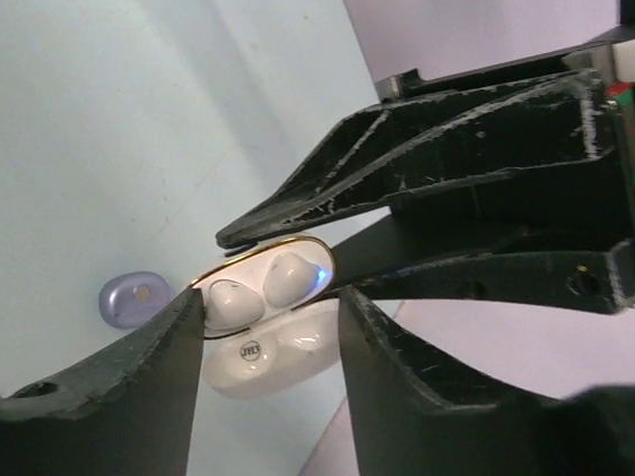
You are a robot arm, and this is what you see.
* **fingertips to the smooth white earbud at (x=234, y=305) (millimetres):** 11
